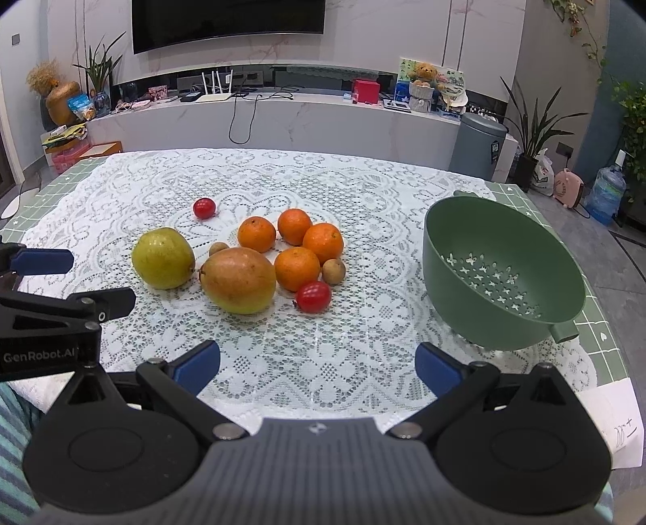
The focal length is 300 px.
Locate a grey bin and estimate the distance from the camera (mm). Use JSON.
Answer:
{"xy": [479, 145], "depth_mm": 1235}

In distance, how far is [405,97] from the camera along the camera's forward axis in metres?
1.535

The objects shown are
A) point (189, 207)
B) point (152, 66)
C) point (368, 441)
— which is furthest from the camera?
point (152, 66)

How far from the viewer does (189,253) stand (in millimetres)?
299

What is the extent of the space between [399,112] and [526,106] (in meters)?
0.954

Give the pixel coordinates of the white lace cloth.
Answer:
(283, 355)

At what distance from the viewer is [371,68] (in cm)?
146.6

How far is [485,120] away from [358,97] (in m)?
0.700

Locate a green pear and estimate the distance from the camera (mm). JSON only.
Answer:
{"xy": [163, 257], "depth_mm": 276}

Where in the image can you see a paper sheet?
(618, 427)

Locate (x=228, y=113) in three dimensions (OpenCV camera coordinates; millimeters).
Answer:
(-505, -891, 1478)

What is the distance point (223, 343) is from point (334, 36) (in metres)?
1.788

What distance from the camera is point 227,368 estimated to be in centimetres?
24.8

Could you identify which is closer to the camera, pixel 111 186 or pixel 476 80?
pixel 111 186

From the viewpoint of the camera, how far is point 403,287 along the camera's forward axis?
33.1 cm

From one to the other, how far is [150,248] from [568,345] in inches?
19.36

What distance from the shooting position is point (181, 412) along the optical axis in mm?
63

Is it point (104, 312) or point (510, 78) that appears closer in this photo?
point (104, 312)

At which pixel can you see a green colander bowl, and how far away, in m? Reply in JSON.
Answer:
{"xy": [455, 259], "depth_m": 0.364}

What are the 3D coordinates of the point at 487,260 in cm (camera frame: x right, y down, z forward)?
(22.7, -1.6, 36.1)

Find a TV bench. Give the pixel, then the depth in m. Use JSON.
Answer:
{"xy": [283, 116], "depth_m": 1.482}

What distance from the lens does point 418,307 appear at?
310 mm

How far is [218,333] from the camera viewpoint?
273 mm
